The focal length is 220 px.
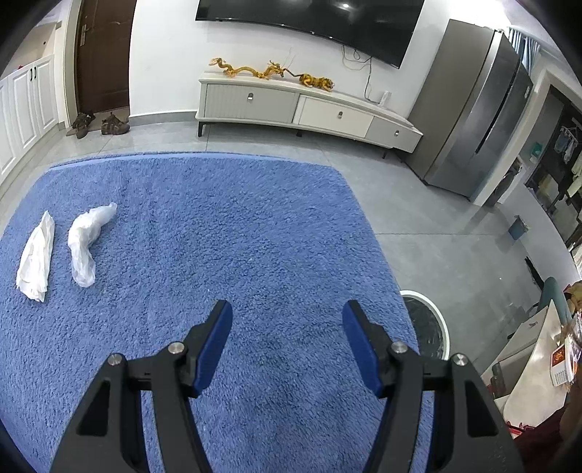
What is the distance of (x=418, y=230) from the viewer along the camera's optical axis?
116.5 cm

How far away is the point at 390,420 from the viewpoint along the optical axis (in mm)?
44

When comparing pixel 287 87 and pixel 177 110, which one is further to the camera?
pixel 177 110

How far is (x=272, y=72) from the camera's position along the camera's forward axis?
3.802 feet

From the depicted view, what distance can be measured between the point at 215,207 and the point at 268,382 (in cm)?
19.6

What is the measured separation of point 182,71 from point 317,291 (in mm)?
1695

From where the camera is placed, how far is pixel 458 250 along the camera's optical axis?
1.179 meters

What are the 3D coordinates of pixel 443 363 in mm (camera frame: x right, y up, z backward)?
(64, -48, -65)

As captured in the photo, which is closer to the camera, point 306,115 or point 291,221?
point 291,221

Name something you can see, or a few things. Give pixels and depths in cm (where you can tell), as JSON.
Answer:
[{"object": "tissue", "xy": [35, 255]}, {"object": "white TV cabinet", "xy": [306, 106], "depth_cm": 125.6}, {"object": "fridge", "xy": [477, 109]}, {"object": "round white-rimmed bin", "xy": [431, 324], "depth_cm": 49.5}, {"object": "plastic bag", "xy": [84, 242]}, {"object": "blue rug", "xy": [218, 233], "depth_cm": 23.0}]

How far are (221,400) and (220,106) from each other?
1447 millimetres

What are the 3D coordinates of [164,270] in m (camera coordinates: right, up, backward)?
(-0.116, -0.024, -0.187)

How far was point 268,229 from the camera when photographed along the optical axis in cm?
24.9

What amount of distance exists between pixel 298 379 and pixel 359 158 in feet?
5.588

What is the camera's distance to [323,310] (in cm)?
20.1

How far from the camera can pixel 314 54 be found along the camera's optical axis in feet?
3.764

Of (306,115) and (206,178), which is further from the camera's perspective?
(306,115)

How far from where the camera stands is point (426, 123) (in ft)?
4.823
